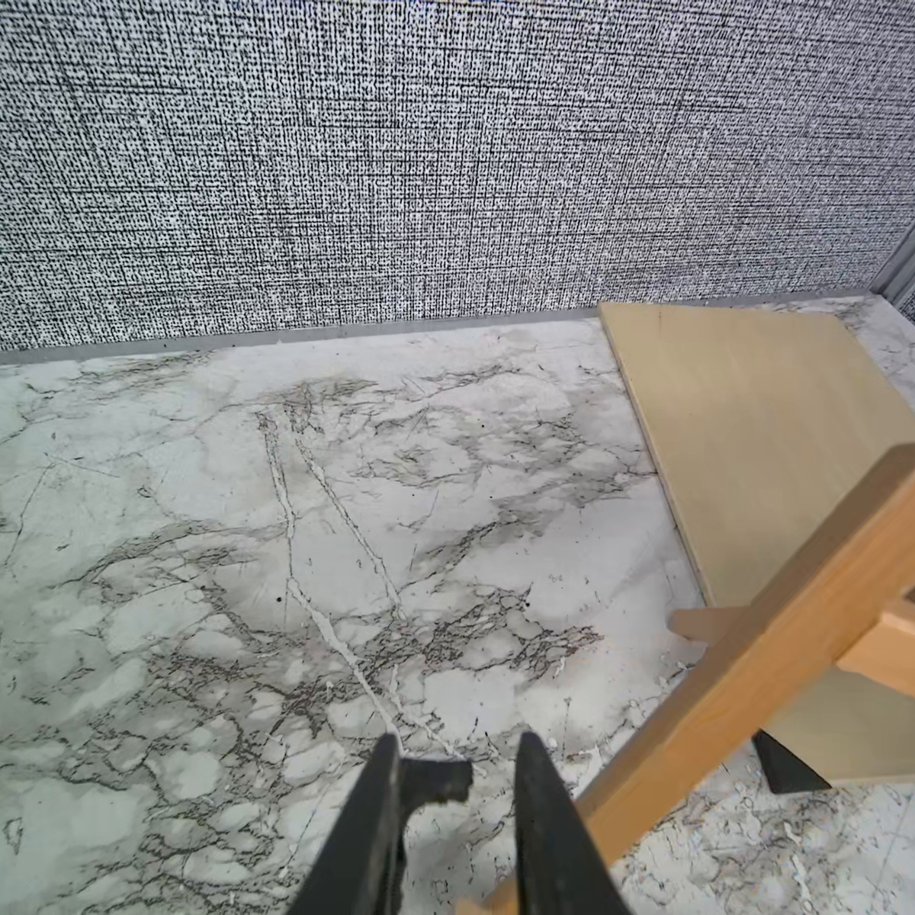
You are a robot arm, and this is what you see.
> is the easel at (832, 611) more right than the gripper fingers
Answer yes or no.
yes
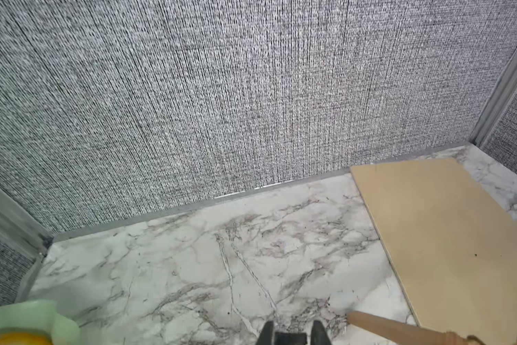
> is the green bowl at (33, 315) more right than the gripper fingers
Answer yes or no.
no
